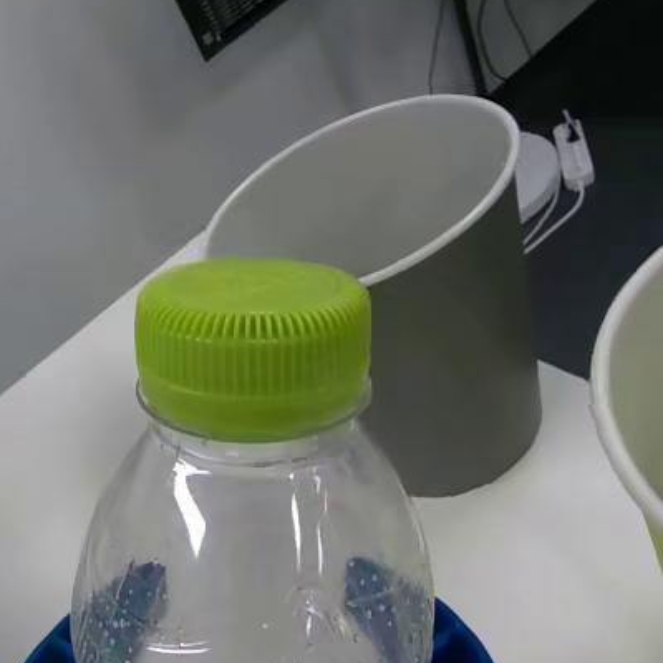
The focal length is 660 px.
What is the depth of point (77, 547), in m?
0.638
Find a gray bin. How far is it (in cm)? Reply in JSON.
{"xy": [448, 330], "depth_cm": 36.9}
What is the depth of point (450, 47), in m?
2.152
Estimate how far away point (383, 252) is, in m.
0.535
